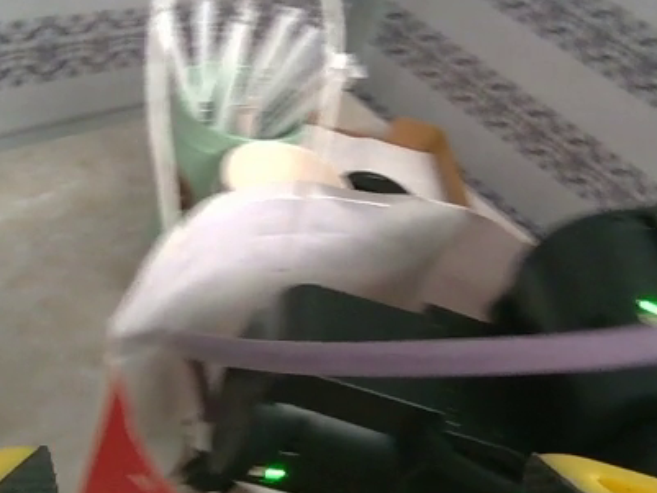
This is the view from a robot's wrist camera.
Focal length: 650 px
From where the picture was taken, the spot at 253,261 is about 10.4 in away.
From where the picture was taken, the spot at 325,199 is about 10.6 in away.
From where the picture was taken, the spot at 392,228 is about 11.3 in away.
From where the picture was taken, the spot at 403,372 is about 6.0 in away.
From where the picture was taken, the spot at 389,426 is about 7.6 in away.
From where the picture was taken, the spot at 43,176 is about 22.8 in away.
